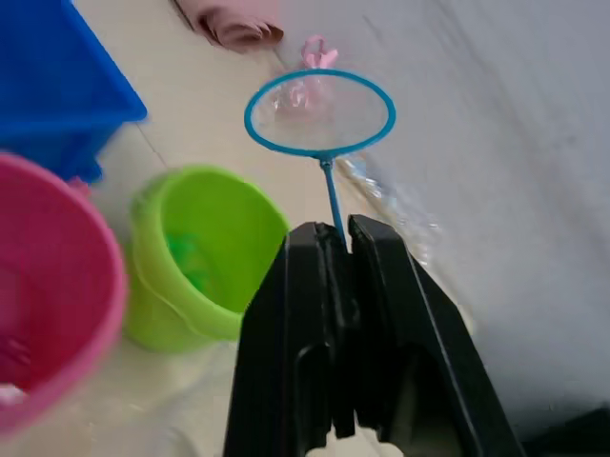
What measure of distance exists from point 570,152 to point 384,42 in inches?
12.99

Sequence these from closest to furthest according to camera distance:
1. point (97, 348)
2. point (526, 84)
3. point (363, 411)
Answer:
1. point (363, 411)
2. point (97, 348)
3. point (526, 84)

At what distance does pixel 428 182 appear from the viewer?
0.64 meters

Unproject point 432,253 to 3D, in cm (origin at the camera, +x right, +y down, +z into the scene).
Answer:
(22.8, 5.1, 67.0)

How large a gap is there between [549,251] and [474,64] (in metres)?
0.32

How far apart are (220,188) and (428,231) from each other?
48.8 centimetres

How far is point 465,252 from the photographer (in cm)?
65.7

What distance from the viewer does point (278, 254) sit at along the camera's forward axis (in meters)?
0.07

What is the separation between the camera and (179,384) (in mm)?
263

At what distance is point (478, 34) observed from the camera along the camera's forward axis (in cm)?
53.8

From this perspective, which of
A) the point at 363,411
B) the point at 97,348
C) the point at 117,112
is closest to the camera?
the point at 363,411

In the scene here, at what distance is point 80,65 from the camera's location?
0.25 metres

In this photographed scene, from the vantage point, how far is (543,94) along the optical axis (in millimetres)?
534

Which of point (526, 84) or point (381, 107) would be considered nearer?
point (381, 107)

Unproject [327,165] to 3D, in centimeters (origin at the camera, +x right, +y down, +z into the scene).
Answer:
(1.1, -2.9, 18.0)

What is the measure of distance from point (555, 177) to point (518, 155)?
6.4 centimetres

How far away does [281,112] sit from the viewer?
19.2 centimetres

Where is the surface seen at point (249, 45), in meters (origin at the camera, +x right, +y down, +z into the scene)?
(-0.097, -0.312, 0.643)

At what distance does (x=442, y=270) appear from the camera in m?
0.68

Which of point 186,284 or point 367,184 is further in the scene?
point 367,184

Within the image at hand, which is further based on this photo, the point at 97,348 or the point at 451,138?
the point at 451,138

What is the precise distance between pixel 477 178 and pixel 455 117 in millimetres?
107

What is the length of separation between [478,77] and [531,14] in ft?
0.33
